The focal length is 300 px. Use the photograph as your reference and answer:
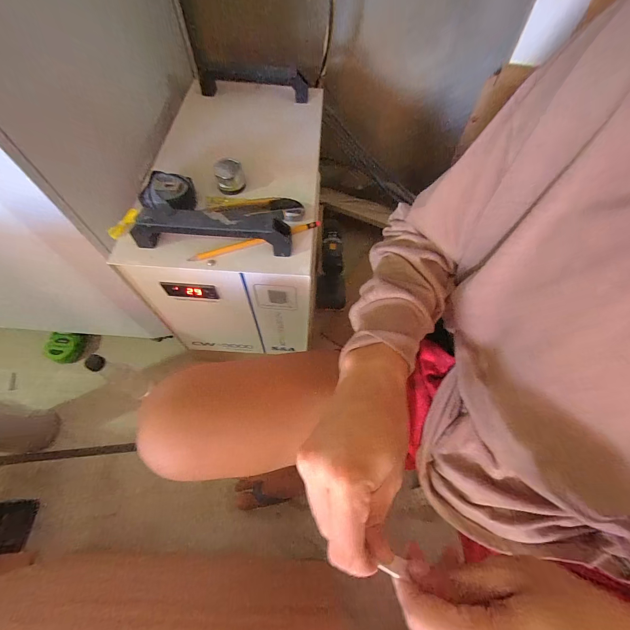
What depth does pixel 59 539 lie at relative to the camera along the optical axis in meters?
0.588

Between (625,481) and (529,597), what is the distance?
11.2cm

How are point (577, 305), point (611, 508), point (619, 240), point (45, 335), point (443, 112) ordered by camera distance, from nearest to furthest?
1. point (619, 240)
2. point (577, 305)
3. point (611, 508)
4. point (45, 335)
5. point (443, 112)

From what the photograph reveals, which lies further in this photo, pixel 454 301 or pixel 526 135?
pixel 454 301

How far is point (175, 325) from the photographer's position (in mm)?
545

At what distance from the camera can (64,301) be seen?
588 mm

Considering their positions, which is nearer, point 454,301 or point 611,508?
point 611,508

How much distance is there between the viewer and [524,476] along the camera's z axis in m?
0.305

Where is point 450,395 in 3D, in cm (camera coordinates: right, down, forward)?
(17.2, 10.2, 37.4)

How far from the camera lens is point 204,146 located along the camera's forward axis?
1.659 ft

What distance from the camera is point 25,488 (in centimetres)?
64.4

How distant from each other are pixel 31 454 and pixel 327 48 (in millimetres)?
1134

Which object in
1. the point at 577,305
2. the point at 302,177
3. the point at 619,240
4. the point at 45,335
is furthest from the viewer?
the point at 45,335

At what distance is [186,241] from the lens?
1.301 ft

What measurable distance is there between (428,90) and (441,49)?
0.102m

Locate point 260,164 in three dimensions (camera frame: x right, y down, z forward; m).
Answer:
(-0.087, -0.241, 0.477)

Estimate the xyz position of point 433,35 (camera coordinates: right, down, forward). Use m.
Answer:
(0.288, -0.675, 0.717)

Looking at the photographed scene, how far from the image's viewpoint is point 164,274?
0.402 meters

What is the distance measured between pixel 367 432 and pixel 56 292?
649 mm

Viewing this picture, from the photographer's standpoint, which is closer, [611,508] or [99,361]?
[611,508]

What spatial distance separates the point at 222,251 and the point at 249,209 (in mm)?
73

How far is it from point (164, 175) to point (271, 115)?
290 millimetres

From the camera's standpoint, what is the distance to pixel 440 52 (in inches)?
29.83
